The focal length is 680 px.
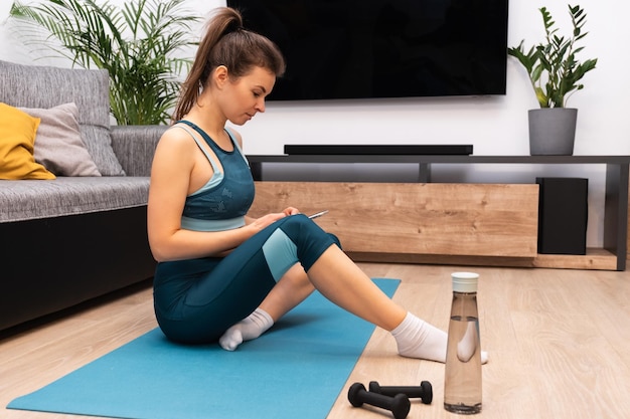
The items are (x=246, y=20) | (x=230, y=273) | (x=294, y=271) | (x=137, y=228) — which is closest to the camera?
(x=230, y=273)

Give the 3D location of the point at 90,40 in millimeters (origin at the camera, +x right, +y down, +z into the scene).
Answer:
(-1148, -863, 3471)

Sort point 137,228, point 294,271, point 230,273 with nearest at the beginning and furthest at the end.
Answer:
point 230,273, point 294,271, point 137,228

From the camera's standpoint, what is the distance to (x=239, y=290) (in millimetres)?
1632

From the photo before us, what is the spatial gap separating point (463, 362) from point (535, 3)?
2.67 m

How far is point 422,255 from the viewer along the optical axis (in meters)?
3.38

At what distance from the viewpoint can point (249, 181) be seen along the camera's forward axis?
6.01 feet

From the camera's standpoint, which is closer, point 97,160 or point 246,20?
point 97,160

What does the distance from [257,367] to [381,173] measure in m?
2.22

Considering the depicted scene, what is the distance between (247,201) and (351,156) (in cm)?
159

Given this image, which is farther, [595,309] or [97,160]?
[97,160]

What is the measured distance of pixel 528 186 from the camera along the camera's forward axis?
312 centimetres

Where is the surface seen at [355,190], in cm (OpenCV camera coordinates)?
(20, -9, 330)

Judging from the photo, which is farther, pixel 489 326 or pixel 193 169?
pixel 489 326

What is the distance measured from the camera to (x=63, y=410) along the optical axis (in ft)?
4.42

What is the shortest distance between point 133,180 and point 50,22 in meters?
1.63

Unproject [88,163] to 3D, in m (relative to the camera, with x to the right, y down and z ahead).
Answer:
(-0.92, -0.19, 2.77)

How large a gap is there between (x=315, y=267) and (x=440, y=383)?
38cm

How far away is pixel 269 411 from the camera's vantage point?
133 centimetres

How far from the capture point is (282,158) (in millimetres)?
3418

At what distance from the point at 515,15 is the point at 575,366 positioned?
2309 millimetres

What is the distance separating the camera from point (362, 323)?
2.07 m

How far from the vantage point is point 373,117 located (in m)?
3.69
